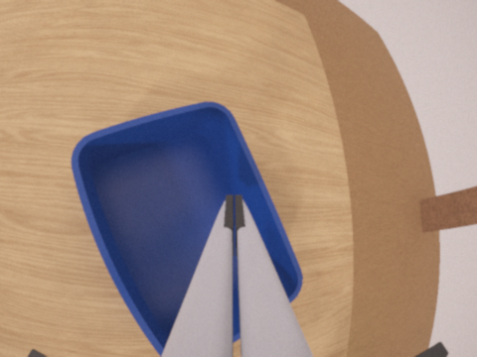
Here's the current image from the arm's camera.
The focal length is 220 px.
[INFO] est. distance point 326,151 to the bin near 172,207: 21.7 cm
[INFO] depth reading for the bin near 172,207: 18.2 cm
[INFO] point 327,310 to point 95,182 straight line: 29.8 cm
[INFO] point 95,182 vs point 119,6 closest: point 95,182
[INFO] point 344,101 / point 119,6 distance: 219.6 cm
